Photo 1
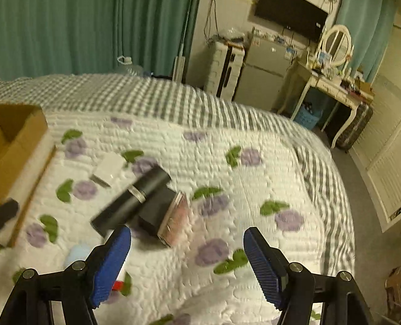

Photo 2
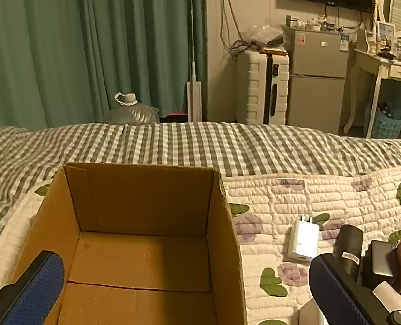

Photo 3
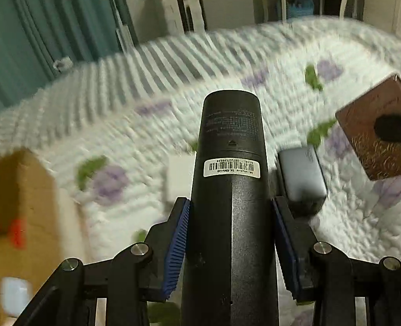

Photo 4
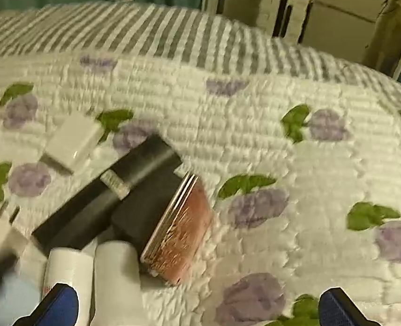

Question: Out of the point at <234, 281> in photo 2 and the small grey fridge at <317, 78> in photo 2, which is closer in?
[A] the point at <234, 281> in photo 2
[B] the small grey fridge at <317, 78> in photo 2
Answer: [A] the point at <234, 281> in photo 2

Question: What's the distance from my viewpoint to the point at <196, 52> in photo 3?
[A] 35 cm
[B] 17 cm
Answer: [A] 35 cm

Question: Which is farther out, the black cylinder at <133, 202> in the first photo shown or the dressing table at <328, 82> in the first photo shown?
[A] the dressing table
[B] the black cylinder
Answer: [A] the dressing table

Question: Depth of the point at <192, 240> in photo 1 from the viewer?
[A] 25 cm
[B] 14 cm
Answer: [A] 25 cm

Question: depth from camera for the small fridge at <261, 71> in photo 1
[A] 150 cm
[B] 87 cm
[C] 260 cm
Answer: [A] 150 cm

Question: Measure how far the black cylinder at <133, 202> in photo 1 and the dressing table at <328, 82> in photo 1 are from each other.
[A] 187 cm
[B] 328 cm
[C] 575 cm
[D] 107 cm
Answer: [A] 187 cm

